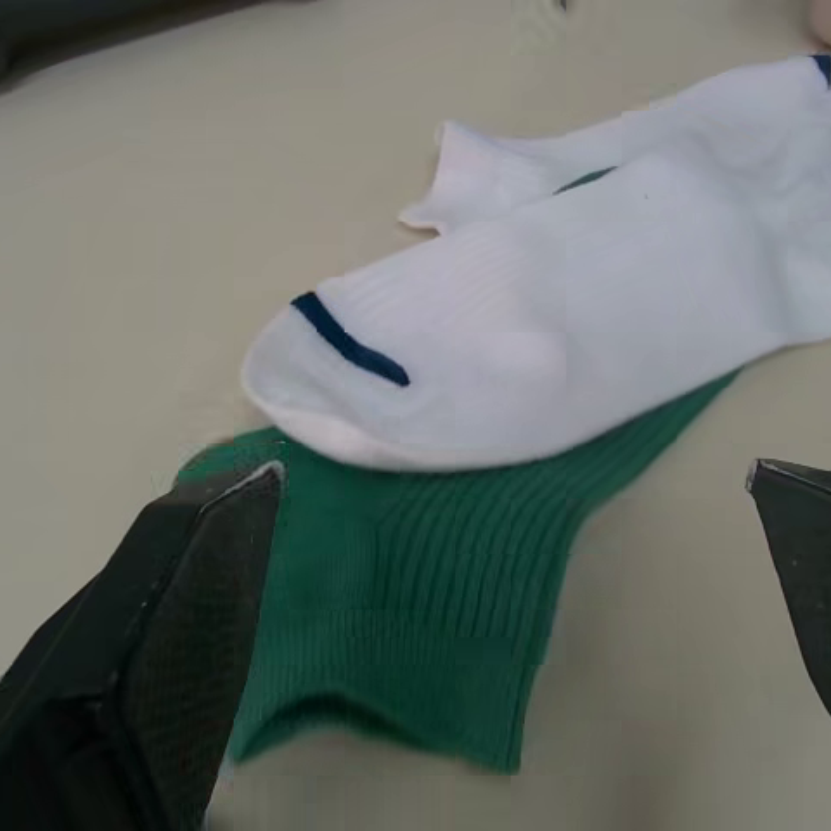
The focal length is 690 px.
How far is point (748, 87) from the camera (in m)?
0.289
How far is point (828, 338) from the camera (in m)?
0.204
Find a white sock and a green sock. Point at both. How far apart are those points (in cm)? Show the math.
White sock: pixel (534, 328), depth ≈ 20.0 cm
Green sock: pixel (411, 596), depth ≈ 14.7 cm
Gap across the image ≈ 7.2 cm
Depth gap = 20.0 − 14.7 = 5.3 cm
Straight-line distance = √(gap across the image² + depth gap²) = √(7.2² + 5.3²) = 8.9 cm
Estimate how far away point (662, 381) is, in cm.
19.0
